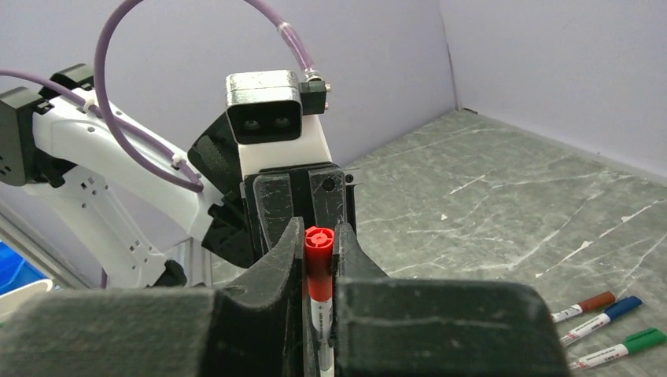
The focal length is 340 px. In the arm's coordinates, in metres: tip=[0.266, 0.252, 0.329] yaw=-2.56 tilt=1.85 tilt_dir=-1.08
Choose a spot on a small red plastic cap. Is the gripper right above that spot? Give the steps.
Small red plastic cap: pixel (318, 235)
Where the gripper would land: below the picture
Offset right in the picture ≈ 0.003 m
Offset up in the picture ≈ -0.022 m (measured in the arm's xy plane; from this camera angle, the point appears above the landing spot)
Picture right, in the arm's axes = (cos(yaw), sin(yaw)) = (cos(-2.56), sin(-2.56)) = (-0.836, -0.549)
Picture up, in the arm's axes = (-sin(yaw), cos(yaw)) = (0.549, -0.836)
Move = offset right × picture right + offset up × picture up = 0.003 × (-0.836, -0.549) + (-0.022) × (0.549, -0.836) = (-0.015, 0.017) m
Goal = tip + move = (0.266, 0.252) + (-0.015, 0.017) = (0.251, 0.269) m
Distance to move = √((-0.015)² + 0.017²) = 0.023 m
Lined up (within 0.02 m)? 0.023 ≥ 0.02, so no
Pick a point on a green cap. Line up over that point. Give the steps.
Green cap: pixel (646, 338)
Where the gripper would land: below the picture
Offset right in the picture ≈ 0.236 m
Offset up in the picture ≈ 0.094 m
Picture right, in the arm's axes = (cos(yaw), sin(yaw)) = (cos(-2.56), sin(-2.56)) = (-0.836, -0.549)
Picture up, in the arm's axes = (-sin(yaw), cos(yaw)) = (0.549, -0.836)
Move = offset right × picture right + offset up × picture up = 0.236 × (-0.836, -0.549) + 0.094 × (0.549, -0.836) = (-0.146, -0.208) m
Goal = tip + move = (0.266, 0.252) + (-0.146, -0.208) = (0.120, 0.044) m
Distance to move = √((-0.146)² + (-0.208)²) = 0.254 m
Lined up already (within 0.02 m)? 0.254 ≥ 0.02, so no
